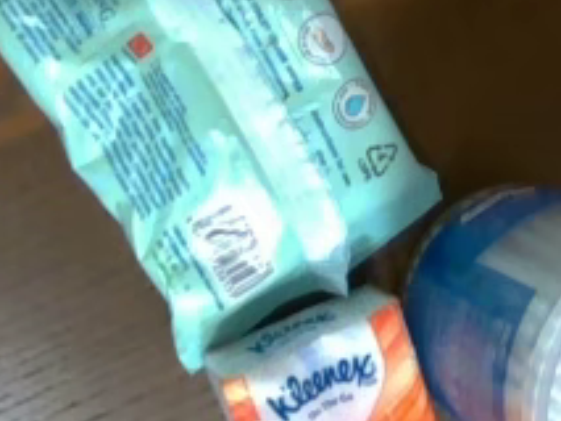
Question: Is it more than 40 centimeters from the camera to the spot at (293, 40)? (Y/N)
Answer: N

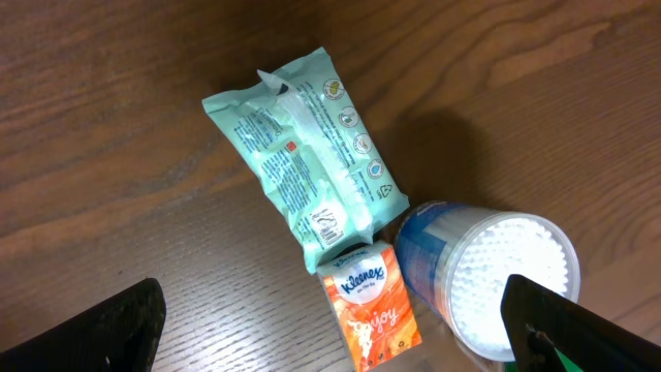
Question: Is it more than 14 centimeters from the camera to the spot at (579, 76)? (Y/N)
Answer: Y

